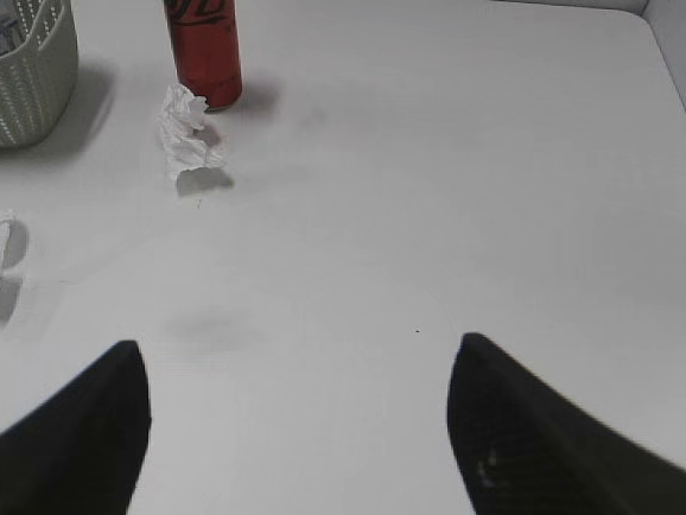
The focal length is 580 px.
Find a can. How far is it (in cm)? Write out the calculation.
Pixel: (202, 24)
Edges: (175, 56), (237, 50)
Size in pixels = sqrt((237 - 175)^2 + (56 - 50)^2) = 62 px
Physical size: about 5.2 cm
Depth = focal length * physical size / size in pixels = 580 * 5.2 / 62 = 48.6 cm
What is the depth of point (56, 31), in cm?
45.5
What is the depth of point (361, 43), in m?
0.575
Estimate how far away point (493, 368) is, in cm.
10.2
